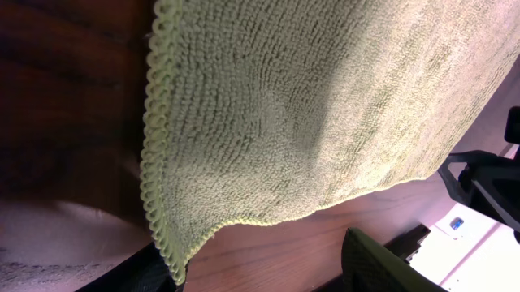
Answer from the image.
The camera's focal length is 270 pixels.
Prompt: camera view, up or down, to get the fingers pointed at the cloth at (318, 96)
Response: up

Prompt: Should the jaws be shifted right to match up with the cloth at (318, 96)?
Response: yes

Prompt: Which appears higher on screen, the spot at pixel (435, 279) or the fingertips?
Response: the fingertips

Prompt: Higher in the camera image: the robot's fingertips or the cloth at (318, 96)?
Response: the cloth at (318, 96)

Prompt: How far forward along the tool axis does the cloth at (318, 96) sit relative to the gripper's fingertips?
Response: approximately 24 mm

